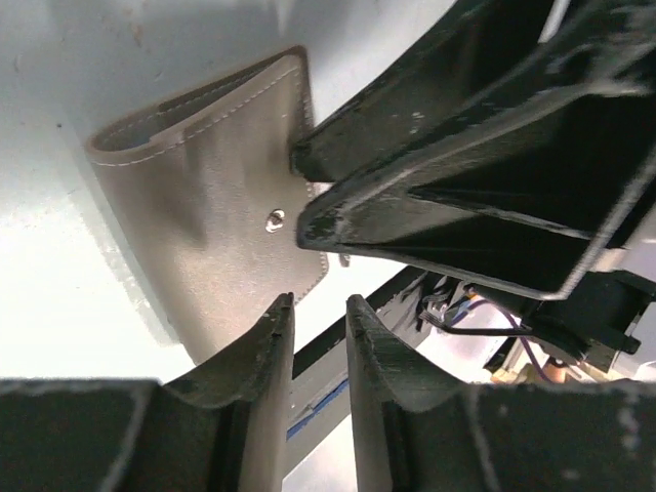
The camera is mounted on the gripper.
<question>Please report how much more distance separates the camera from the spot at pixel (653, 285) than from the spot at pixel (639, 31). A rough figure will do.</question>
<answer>266 mm.</answer>
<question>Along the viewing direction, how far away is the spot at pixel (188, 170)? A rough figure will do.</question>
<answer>125 mm.</answer>
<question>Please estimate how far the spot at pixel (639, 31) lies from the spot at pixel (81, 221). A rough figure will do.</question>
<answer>140 mm.</answer>
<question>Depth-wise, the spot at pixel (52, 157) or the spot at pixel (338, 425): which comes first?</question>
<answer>The spot at pixel (52, 157).</answer>
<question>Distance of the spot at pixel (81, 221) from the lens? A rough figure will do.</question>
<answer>123 mm.</answer>
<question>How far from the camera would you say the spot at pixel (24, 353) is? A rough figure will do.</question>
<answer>130 mm.</answer>
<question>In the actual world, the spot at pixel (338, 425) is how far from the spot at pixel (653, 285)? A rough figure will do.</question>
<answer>283 mm.</answer>
